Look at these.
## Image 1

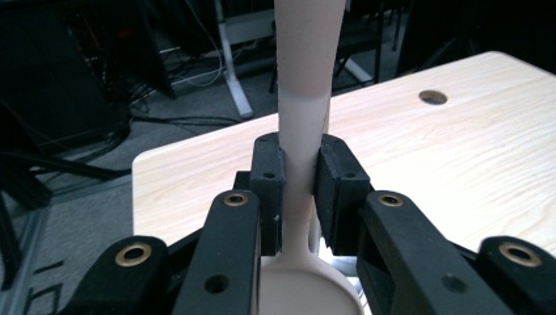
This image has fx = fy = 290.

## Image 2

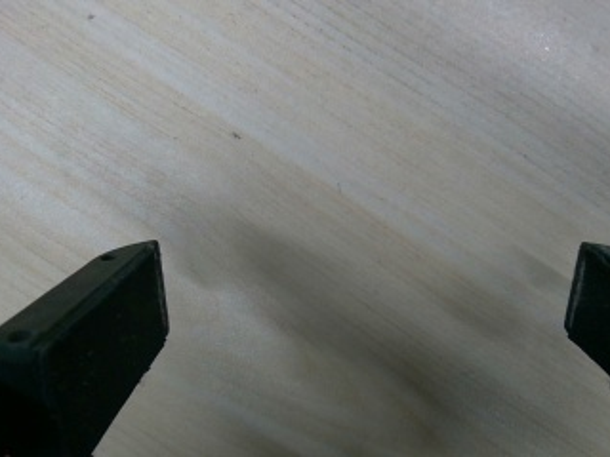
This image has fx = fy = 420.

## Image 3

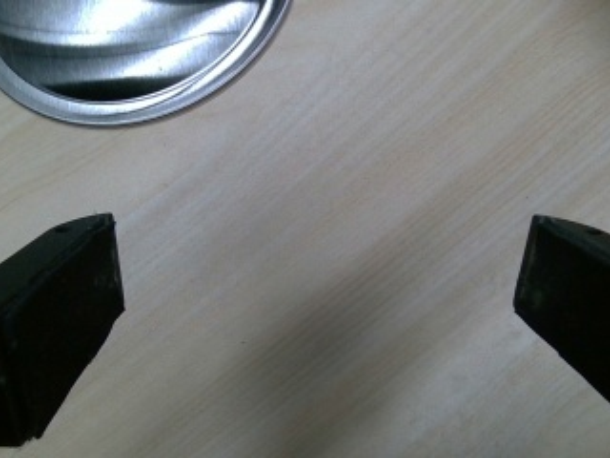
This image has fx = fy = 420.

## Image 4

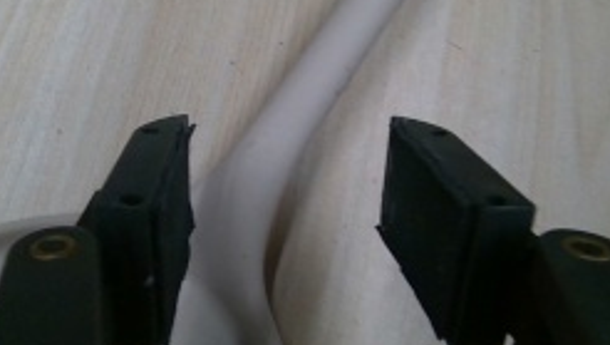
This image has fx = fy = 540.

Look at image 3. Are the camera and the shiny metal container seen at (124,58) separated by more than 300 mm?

No.

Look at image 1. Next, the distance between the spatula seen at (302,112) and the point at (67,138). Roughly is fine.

1611 mm.

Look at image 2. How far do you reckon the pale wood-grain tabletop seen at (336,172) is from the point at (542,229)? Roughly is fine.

55 mm.

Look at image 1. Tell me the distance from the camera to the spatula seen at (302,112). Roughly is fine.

84 mm.

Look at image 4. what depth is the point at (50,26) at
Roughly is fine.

136 mm.

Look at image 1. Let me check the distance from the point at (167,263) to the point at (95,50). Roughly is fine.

1935 mm.

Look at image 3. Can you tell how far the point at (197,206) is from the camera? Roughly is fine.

155 mm.

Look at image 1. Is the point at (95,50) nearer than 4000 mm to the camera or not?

Yes.

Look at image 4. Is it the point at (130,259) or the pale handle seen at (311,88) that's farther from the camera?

The pale handle seen at (311,88).

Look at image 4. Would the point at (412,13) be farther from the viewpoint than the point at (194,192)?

Yes.

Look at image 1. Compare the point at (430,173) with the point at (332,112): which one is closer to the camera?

The point at (430,173).

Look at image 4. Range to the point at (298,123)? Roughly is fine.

142 mm.

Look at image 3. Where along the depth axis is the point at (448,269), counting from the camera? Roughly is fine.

146 mm.

